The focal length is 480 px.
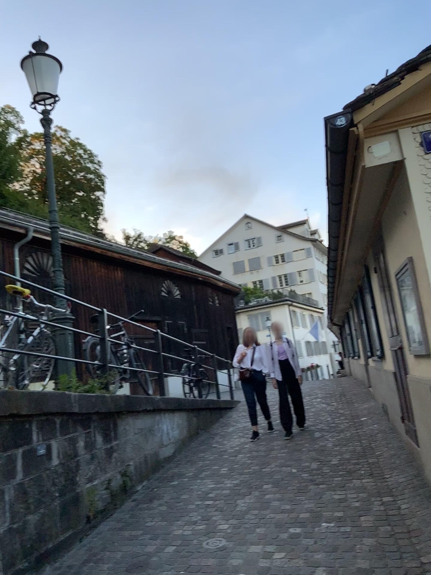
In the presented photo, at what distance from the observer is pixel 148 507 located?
4645 millimetres

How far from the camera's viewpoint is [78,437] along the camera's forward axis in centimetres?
435

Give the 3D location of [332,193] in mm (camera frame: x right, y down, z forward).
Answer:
(1052, -787, 4281)

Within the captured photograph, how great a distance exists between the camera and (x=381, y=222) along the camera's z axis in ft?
14.1

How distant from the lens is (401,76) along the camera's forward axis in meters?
3.08

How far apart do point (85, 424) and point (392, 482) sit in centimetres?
292

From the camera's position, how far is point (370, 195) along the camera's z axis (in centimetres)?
389

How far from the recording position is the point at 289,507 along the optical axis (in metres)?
4.20

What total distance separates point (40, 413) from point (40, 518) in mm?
781

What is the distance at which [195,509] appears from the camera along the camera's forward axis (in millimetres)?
4430

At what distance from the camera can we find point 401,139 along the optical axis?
10.9 feet

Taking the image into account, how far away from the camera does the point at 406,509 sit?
3.84m

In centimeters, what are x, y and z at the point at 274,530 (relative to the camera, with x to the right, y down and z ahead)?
(47, 196, 378)

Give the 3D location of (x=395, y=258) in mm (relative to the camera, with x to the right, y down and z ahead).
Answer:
(1512, -193, 4012)
